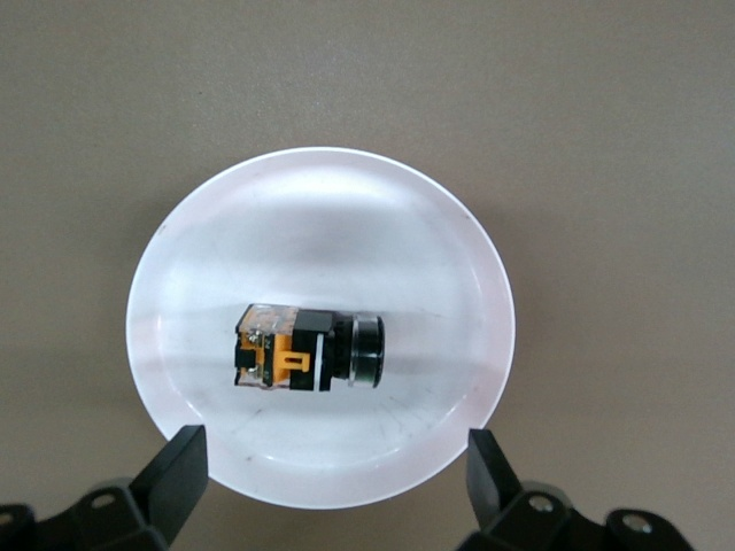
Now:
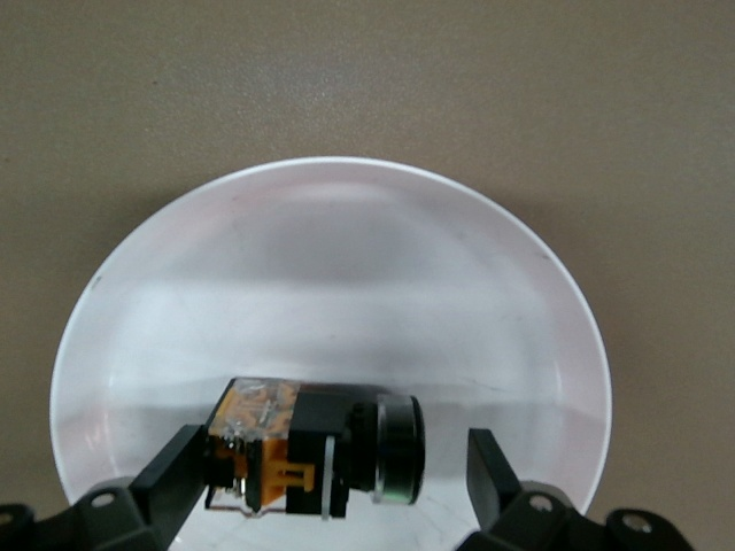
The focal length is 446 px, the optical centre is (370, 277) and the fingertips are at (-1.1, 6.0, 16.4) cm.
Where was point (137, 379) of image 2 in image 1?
[183, 304]
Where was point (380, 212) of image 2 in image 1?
[356, 188]
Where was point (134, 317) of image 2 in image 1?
[183, 259]
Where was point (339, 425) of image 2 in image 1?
[326, 327]
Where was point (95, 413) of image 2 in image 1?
[153, 328]
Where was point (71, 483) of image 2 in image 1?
[138, 373]
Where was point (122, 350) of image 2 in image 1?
[173, 283]
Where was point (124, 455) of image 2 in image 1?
[171, 360]
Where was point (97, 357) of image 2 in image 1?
[156, 287]
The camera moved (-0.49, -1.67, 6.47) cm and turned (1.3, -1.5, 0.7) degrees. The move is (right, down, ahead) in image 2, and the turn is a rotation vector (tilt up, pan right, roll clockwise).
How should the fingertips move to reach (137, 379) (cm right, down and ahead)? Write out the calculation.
In image 1: (183, 304)
Lens distortion: small
Without the rotation = (183, 304) rotated by (-1.3, 1.5, -0.7) degrees = (197, 316)
Shift in y = 316 − 379 = -63 px
Pixels from centre = 316 − 277 = 39 px
Depth = (focal length × move down − pixels from centre × move ahead) ÷ shift = (446 × (-1.67) − 39 × 6.47) ÷ (-63) = (-744.82 − 252.33) ÷ (-63) = -997.15 ÷ (-63) = 15.8 cm
Right of the camera = (x − centre x) × depth ÷ focal length = (137 − 370) × 15.8 ÷ 446 = -8.3 cm
Down from the camera = (y − centre y) × depth ÷ focal length = (379 − 277) × 15.8 ÷ 446 = 3.6 cm
From the fingertips = (right, down, depth) − fingertips = (-8.3, 3.6, 15.8) − (-1.1, 6.0, 16.4) = (-7.2, -2.4, -0.6) cm
Would closing now pinch that exact spot? no
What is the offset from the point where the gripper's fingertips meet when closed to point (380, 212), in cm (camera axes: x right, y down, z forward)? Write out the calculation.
In image 1: (356, 188)
Lens distortion: small, but there's too little parallax to triangulate reliably
Depth by eye ≈ 14.4 cm
Right of the camera = (x − centre x) × depth ÷ focal length = (380 − 370) × 14.4 ÷ 446 = 0.3 cm
Down from the camera = (y − centre y) × depth ÷ focal length = (212 − 277) × 14.4 ÷ 446 = -2.1 cm
From the fingertips = (right, down, depth) − fingertips = (0.3, -2.1, 14.4) − (-1.1, 6.0, 16.4) = (1.4, -8.1, -2.0) cm
Would closing now pinch that exact spot? no
